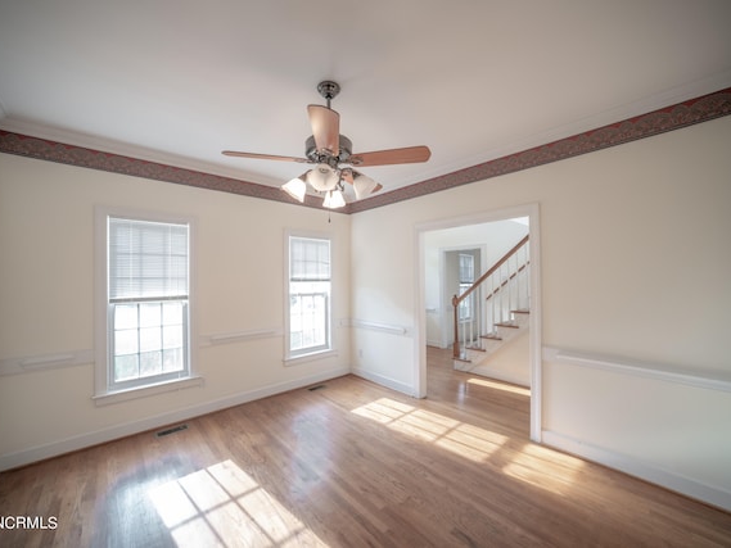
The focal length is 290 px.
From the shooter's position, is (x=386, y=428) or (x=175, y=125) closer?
(x=175, y=125)

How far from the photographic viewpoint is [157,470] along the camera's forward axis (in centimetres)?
233

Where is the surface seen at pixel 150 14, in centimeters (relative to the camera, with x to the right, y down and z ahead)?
(-106, -127, 140)

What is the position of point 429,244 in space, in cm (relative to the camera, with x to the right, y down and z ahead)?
(141, -66, 664)

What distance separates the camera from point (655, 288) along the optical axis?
2.30 meters

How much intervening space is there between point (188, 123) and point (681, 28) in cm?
326

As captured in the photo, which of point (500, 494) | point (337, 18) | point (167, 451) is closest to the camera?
point (337, 18)

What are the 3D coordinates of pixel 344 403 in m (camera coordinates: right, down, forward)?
(-0.26, 1.61, 3.65)

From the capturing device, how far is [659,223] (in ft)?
7.49

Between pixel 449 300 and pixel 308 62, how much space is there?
19.1 ft

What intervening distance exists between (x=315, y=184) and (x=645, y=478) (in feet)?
10.8

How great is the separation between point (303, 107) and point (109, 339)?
2.78m

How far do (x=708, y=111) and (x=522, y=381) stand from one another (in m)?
3.57

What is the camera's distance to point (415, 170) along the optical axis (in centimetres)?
362

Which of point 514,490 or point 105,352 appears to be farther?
point 105,352

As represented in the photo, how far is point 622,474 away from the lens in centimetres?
240

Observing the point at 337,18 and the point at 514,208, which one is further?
the point at 514,208

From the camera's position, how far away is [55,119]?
2296 mm

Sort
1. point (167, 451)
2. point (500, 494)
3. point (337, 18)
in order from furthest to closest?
point (167, 451) > point (500, 494) > point (337, 18)

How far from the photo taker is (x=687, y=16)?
5.14 feet

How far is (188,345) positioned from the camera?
320cm

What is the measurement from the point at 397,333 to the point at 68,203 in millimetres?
3753

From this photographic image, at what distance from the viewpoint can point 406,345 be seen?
4.01 metres
